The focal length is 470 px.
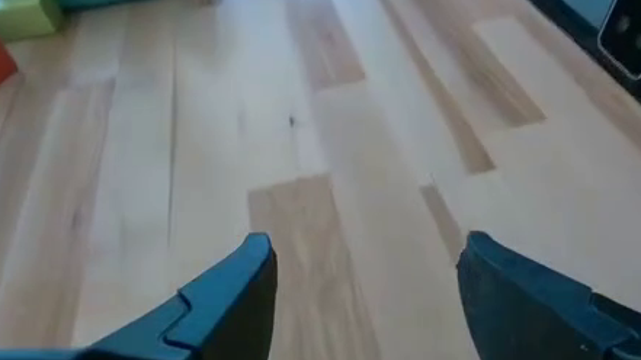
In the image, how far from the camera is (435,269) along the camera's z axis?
0.218m

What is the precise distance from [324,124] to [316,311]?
0.125 metres

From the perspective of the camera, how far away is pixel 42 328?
0.727 feet

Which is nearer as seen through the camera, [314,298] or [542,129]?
[314,298]

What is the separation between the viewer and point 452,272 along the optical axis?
0.216m

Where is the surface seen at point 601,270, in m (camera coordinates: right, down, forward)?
(0.125, 0.040, 0.208)

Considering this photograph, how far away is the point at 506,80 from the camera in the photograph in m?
0.301

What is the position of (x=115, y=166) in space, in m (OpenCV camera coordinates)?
(-0.127, -0.009, 0.291)

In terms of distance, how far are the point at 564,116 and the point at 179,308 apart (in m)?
0.268

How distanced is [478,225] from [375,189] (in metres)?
0.056

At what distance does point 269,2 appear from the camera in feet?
1.340

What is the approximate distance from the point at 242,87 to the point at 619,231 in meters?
0.242

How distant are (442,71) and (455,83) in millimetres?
15

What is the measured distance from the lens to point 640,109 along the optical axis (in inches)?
10.65

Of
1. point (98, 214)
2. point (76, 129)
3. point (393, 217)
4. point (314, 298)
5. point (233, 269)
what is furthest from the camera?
point (76, 129)

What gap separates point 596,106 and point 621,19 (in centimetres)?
5.2

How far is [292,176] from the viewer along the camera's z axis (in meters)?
0.268

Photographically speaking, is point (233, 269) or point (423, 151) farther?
point (423, 151)

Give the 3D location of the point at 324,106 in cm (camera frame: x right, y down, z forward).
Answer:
(0.3, -4.8, 30.5)

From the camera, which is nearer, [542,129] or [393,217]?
[393,217]

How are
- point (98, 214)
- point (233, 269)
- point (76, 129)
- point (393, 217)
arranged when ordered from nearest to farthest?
point (233, 269) → point (393, 217) → point (98, 214) → point (76, 129)

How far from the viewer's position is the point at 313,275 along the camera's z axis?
8.82 inches

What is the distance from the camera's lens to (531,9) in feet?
1.159
